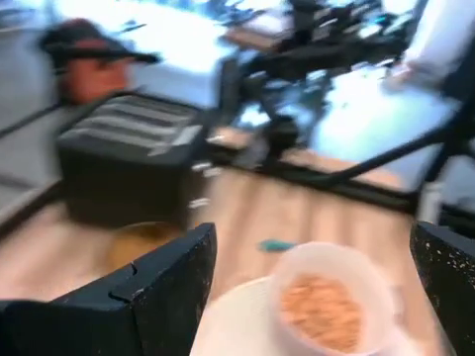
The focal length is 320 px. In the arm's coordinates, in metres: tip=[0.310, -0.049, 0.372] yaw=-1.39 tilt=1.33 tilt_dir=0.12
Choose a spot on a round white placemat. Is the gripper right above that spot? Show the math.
Round white placemat: at (235, 329)
Going straight down, the gripper lands: below the image
Offset right in the image ≈ 0.005 m
Offset up in the image ≈ 0.188 m
Image right, in the arm's axes = (cos(yaw), sin(yaw)) = (cos(-1.39), sin(-1.39)) = (0.180, -0.984)
Image up, in the arm's axes = (-sin(yaw), cos(yaw)) = (0.984, 0.180)
Move = offset right × image right + offset up × image up = 0.005 × (0.180, -0.984) + 0.188 × (0.984, 0.180) = (0.186, 0.029) m
Target = tip + move = (0.310, -0.049) + (0.186, 0.029) = (0.496, -0.020) m
Distance to move = √(0.186² + 0.029²) = 0.188 m
Lined up (within 0.02 m)? 0.188 ≥ 0.02, so no
